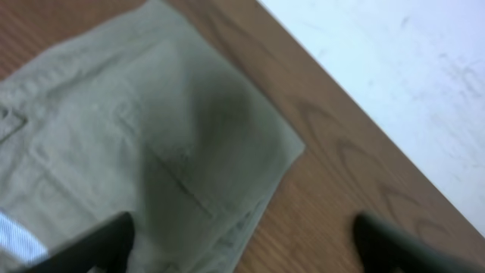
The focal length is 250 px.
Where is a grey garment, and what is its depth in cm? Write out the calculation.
Position in the image: (144, 133)
Edge pixels: (35, 59), (240, 253)
Span in the image = sqrt((240 - 35)**2 + (253 - 59)**2) = 282 px
Physical span ~ 26.4 cm
Depth = focal length * physical span / span in the image = 250 * 26.4 / 282 = 23.4 cm
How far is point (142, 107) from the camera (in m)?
0.23
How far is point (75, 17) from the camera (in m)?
0.26
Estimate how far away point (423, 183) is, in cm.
46.5
